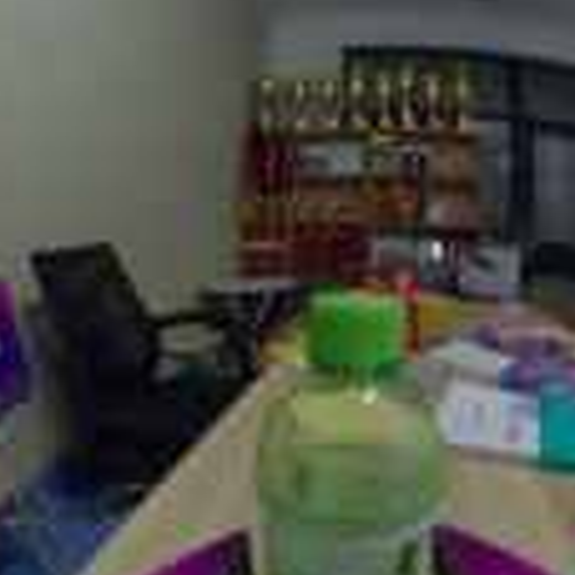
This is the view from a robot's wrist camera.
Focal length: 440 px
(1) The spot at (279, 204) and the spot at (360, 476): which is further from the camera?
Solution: From the camera's viewpoint, the farther of the spot at (279, 204) and the spot at (360, 476) is the spot at (279, 204).
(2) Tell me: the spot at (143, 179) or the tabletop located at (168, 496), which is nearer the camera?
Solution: Between the spot at (143, 179) and the tabletop located at (168, 496), the one closer to the camera is the tabletop located at (168, 496).
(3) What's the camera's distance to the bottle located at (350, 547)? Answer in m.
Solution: The distance from the camera to the bottle located at (350, 547) comes out to 0.10 metres.
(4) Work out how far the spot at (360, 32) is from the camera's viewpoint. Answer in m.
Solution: Measured from the camera, the spot at (360, 32) is 3.26 metres away.
